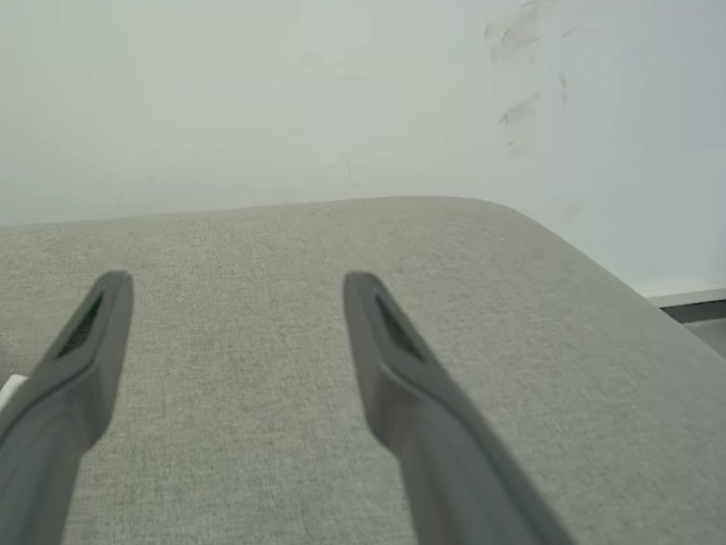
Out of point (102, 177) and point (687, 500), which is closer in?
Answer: Point (687, 500)
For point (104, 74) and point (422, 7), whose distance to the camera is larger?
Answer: Point (422, 7)
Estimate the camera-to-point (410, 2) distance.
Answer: 22.3 in
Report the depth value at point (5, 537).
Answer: 2.1 in
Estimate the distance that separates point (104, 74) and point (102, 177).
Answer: 4.4 in
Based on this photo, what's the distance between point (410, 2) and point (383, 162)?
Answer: 6.8 in
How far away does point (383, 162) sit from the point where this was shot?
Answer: 25.6 in
